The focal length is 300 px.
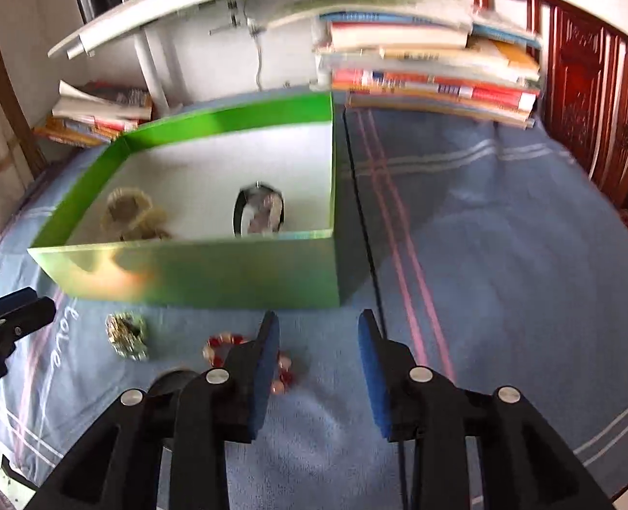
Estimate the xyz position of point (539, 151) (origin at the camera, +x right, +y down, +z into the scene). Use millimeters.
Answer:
(294, -133, 291)

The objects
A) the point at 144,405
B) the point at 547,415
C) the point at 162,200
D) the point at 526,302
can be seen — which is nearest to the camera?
the point at 144,405

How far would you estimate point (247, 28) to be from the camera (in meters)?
0.45

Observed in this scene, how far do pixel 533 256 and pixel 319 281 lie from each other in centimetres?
18.1

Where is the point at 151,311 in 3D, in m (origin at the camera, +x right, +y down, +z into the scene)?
(-0.133, 0.047, 0.215)

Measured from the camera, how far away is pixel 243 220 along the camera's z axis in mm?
237

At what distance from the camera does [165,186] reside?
32.6 cm

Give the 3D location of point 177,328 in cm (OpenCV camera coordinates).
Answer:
(-10.3, 5.6, 20.3)

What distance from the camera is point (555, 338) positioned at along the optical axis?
0.15 metres

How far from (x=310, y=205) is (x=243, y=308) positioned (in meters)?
0.11

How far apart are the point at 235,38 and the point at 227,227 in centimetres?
46.2

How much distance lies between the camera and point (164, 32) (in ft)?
1.44

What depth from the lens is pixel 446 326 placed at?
0.18m

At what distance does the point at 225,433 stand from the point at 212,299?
0.14 m

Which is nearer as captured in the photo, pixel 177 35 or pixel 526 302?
pixel 526 302

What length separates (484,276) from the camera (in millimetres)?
198

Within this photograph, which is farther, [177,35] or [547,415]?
[177,35]

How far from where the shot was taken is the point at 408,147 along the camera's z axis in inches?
12.19

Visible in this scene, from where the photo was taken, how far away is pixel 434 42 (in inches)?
10.73

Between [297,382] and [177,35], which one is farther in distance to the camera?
[177,35]

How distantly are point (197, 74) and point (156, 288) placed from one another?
547 mm

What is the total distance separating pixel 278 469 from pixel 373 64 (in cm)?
40.8

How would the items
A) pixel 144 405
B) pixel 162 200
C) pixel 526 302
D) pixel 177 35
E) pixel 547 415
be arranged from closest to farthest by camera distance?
pixel 144 405
pixel 547 415
pixel 526 302
pixel 162 200
pixel 177 35
